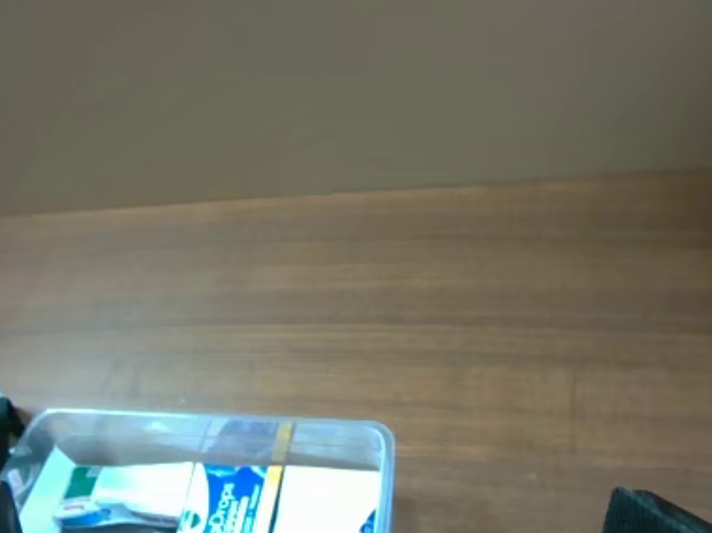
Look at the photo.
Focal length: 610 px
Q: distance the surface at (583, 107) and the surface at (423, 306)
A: 0.29 metres
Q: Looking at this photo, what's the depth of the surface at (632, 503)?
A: 0.09 metres
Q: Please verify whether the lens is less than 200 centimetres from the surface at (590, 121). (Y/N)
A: Y
